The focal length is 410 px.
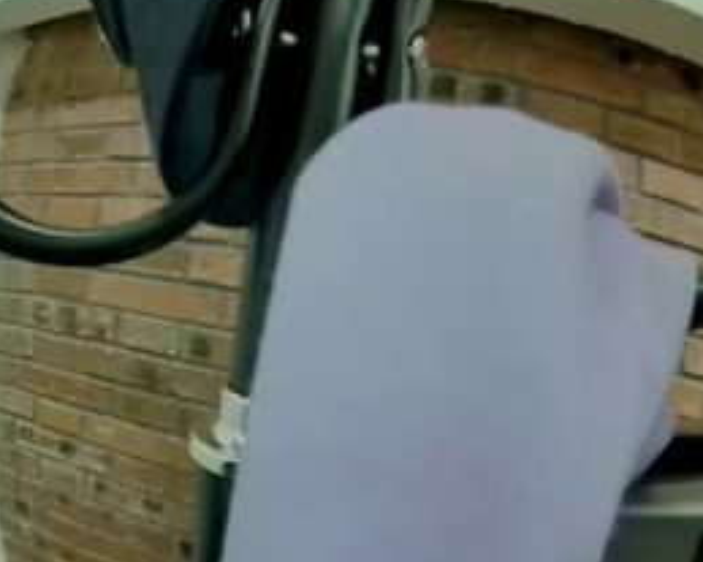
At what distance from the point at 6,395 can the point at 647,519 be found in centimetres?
89.8

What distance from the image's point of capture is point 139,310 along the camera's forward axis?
0.58 m

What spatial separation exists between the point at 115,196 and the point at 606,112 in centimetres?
71.3

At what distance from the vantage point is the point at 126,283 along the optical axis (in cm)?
58.0

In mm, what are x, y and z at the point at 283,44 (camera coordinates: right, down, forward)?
(-19, -69, 114)

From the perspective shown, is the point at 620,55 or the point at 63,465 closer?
the point at 620,55

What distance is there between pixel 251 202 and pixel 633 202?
56.0 centimetres

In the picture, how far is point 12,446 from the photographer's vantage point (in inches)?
23.58

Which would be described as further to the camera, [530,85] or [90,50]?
[90,50]

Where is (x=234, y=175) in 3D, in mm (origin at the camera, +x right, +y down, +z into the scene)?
(-32, -30, 114)

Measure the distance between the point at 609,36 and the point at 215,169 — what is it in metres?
0.65

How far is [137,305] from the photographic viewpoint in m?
0.58

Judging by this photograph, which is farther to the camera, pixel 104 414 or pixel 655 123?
pixel 104 414

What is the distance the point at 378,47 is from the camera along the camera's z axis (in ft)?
0.40

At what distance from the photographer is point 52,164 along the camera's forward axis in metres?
0.61

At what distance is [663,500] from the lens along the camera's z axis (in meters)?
0.09

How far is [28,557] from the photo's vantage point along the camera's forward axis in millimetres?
592

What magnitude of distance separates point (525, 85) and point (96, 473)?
889 mm

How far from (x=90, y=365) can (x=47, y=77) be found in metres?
0.52

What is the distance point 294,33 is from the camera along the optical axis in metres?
0.12

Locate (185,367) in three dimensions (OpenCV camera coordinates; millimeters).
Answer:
(-243, 121, 563)
